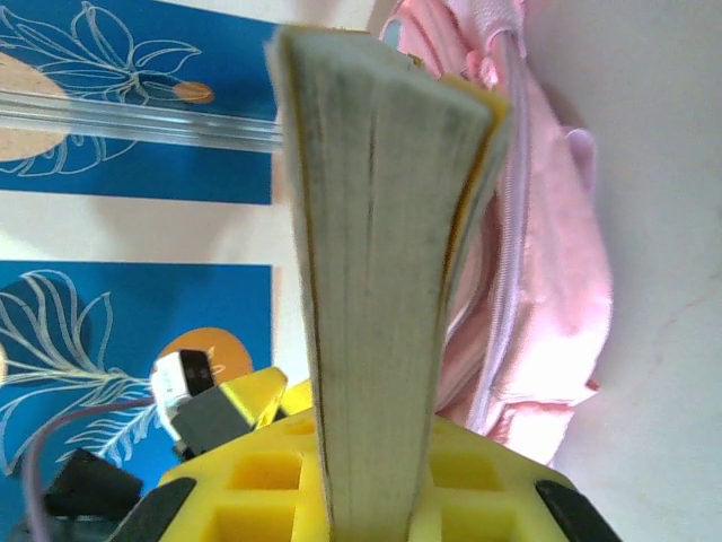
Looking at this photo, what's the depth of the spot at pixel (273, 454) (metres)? 0.072 m.
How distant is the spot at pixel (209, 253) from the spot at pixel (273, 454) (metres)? 0.717 m.
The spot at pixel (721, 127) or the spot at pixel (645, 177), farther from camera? The spot at pixel (645, 177).
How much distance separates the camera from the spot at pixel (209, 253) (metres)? 0.746 m.
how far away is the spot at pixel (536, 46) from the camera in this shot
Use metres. 0.331 m.
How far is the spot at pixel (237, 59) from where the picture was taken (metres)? 0.599 m.
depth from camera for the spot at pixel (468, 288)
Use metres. 0.301 m.
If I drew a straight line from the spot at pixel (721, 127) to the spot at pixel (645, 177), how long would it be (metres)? 0.041 m.
